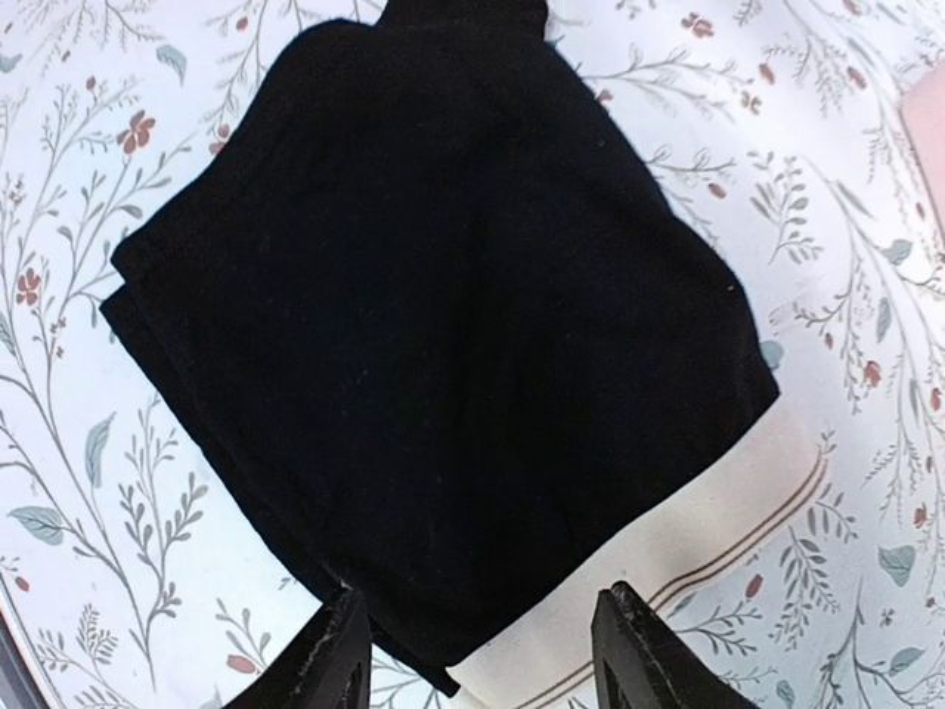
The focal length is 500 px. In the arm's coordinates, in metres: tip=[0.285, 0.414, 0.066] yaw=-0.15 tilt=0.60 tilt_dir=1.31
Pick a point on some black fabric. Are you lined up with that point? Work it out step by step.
Black fabric: at (434, 325)
Spot straight below the gripper: (469, 551)
Error right in the picture ~ -0.009 m
Error up in the picture ~ 0.068 m
Picture right, in the arm's axes = (cos(yaw), sin(yaw)) = (cos(-0.15), sin(-0.15)) = (0.989, -0.149)
Picture up, in the arm's axes = (-sin(yaw), cos(yaw)) = (0.149, 0.989)
Move = error right * picture right + error up * picture up = -0.009 * (0.989, -0.149) + 0.068 * (0.149, 0.989) = (0.001, 0.069) m
Target = tip + move = (0.285, 0.414) + (0.001, 0.069) = (0.286, 0.483) m
Length of the move = sqrt(0.001**2 + 0.069**2) = 0.069 m
Lined up (within 0.02 m)? 0.069 >= 0.02, so no
